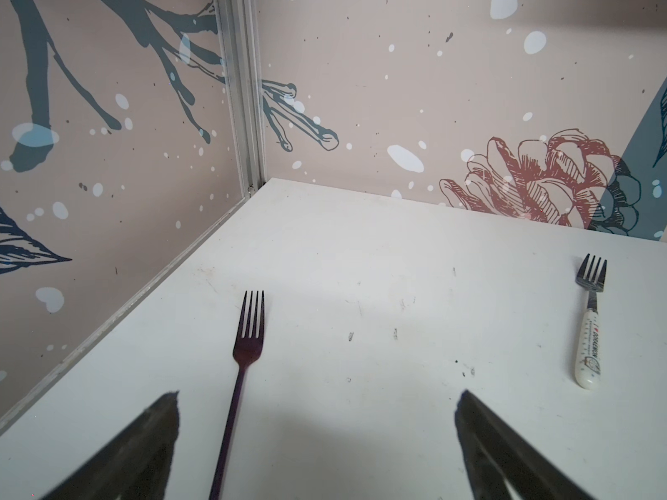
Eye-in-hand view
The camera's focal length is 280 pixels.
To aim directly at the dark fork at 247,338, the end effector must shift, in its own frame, down.
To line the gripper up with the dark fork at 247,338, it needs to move 6.2 cm left.
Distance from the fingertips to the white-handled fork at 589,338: 27.6 cm.
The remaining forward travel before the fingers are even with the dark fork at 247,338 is 12.3 cm.
